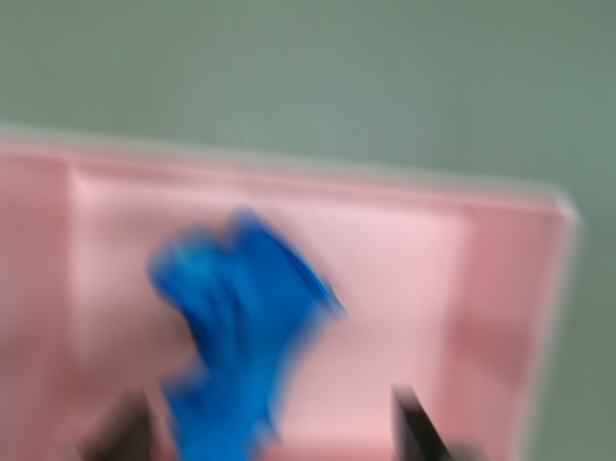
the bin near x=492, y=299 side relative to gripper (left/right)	Right.
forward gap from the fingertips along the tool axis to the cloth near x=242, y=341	4.9 in.
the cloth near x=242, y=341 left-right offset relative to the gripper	Left 1.2 in.
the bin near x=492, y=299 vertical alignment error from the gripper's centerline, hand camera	Up 0.6 in.
